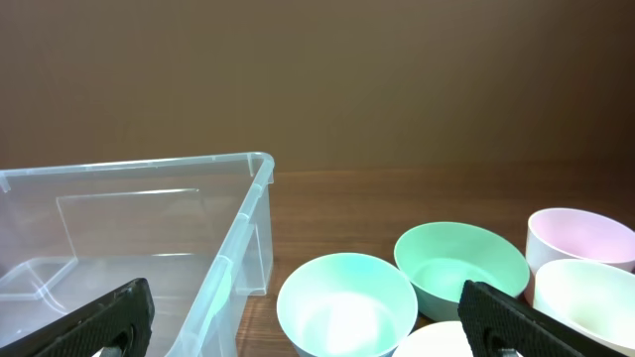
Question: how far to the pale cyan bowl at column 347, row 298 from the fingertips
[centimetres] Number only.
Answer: 25.1

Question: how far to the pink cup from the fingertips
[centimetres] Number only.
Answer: 32.3

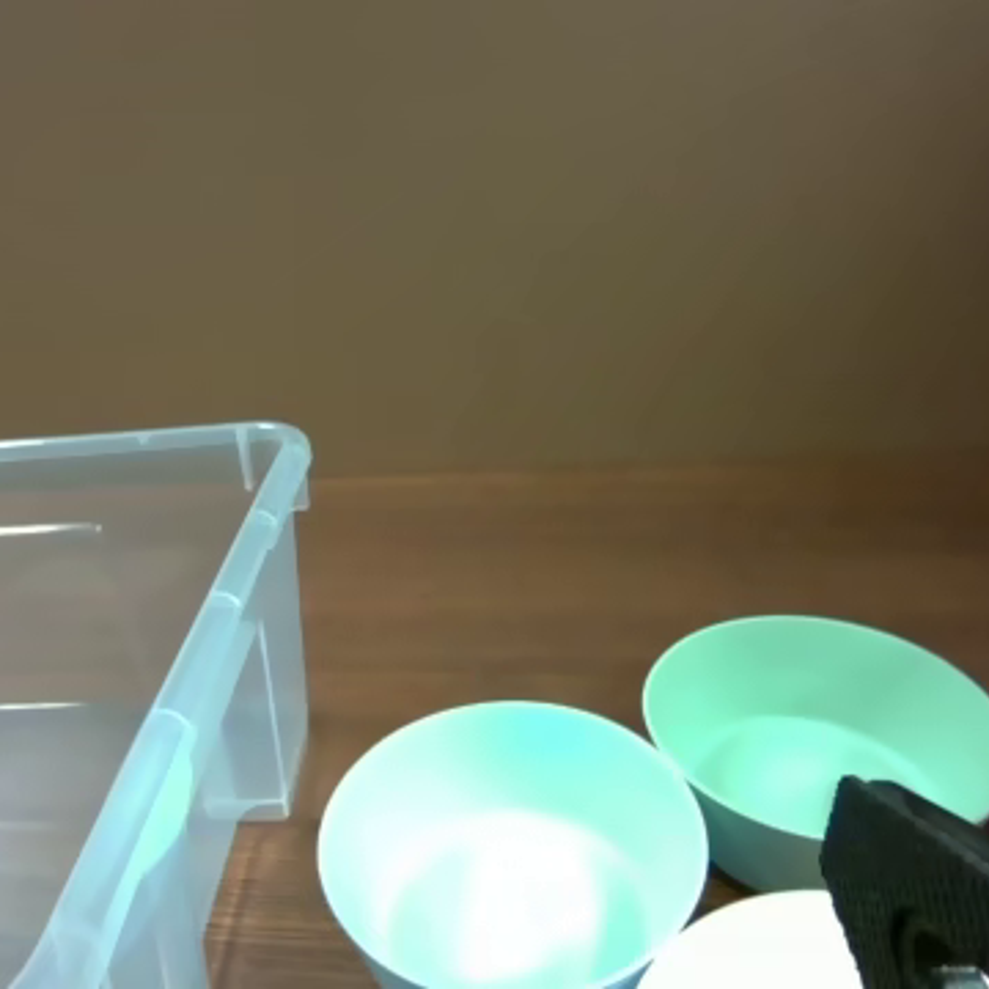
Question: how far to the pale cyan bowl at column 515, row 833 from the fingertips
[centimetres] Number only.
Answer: 25.1

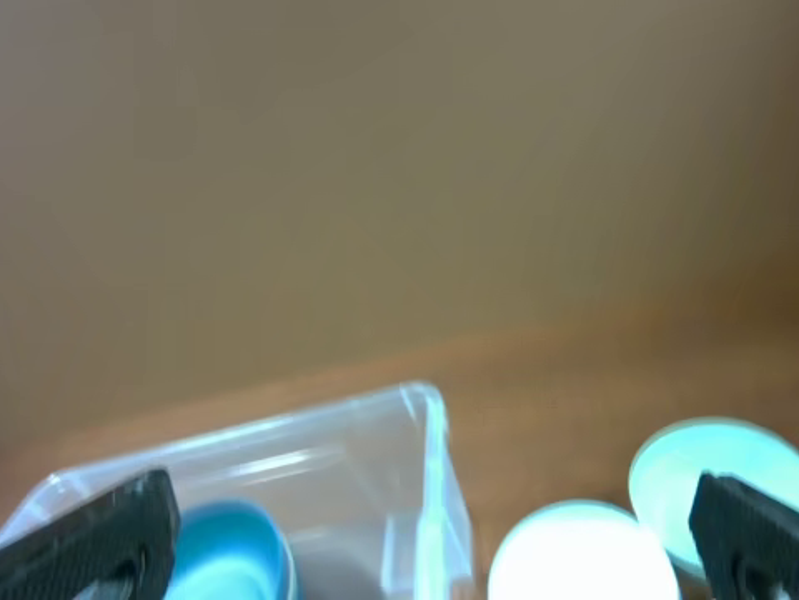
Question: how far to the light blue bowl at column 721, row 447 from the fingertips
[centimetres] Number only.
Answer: 39.1

